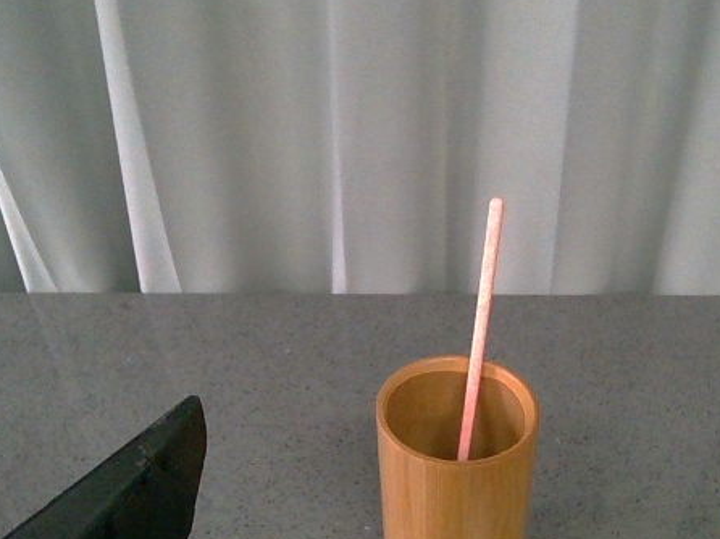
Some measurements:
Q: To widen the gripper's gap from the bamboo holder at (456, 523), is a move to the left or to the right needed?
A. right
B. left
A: B. left
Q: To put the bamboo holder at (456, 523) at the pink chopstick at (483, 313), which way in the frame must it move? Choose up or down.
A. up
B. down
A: A. up
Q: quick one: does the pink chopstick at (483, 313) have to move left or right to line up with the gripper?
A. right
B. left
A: B. left
